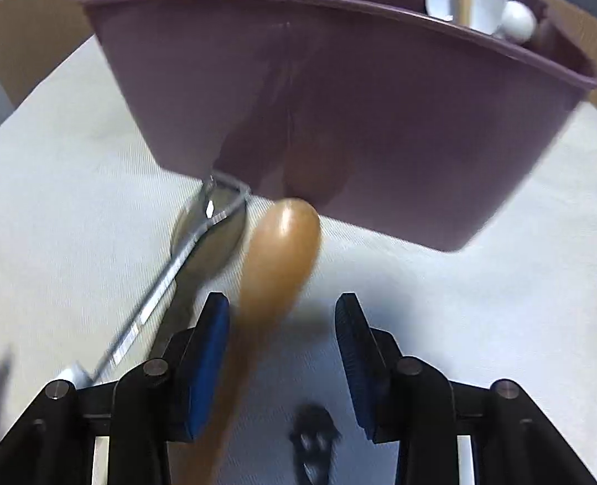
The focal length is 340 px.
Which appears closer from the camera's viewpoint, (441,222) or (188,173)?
(441,222)

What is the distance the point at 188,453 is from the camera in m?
0.102

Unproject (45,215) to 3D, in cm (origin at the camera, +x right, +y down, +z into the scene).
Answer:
(-14.3, -1.2, 15.5)

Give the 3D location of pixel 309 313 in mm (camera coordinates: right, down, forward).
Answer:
(4, 28, 134)

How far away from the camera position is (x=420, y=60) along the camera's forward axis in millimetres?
73

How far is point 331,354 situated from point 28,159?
230 millimetres

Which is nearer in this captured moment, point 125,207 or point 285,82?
point 285,82

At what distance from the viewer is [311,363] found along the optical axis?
12.4 cm

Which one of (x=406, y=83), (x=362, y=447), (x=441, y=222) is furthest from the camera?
(x=441, y=222)

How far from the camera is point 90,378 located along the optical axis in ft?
0.378

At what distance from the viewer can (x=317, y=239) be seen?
0.141 meters

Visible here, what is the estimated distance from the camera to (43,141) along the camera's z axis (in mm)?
187

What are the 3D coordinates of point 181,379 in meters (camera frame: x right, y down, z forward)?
(-0.028, 0.034, 0.076)

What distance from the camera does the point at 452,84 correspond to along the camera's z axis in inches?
2.98

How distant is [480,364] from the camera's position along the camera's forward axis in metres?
0.120

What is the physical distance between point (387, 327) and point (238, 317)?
0.192ft

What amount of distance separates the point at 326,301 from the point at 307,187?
0.155 feet

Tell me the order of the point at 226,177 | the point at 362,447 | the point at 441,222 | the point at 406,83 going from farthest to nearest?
1. the point at 226,177
2. the point at 441,222
3. the point at 362,447
4. the point at 406,83

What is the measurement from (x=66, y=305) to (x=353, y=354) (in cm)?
12.8

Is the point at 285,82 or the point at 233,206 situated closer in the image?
the point at 285,82

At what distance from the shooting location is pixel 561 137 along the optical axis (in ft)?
0.608

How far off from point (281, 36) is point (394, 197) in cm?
7.3

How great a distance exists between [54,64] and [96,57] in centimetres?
20.8
